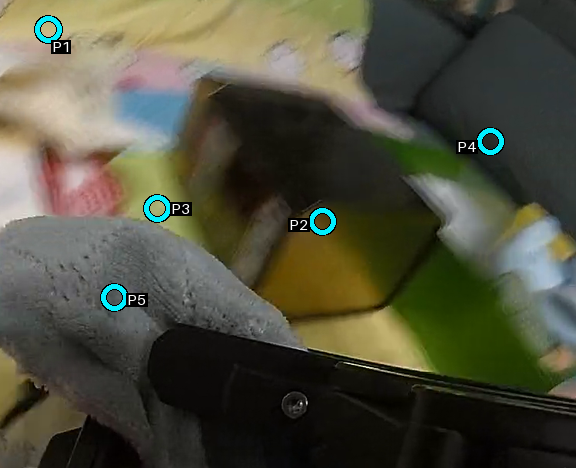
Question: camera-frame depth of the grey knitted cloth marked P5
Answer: 0.103 metres

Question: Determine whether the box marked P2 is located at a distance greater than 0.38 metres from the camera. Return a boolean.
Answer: False

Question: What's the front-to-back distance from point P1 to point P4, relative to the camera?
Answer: 0.355 metres

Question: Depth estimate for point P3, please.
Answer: 0.319 metres

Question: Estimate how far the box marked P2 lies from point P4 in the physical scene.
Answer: 0.721 metres

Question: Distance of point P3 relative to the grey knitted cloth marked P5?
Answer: 0.225 metres

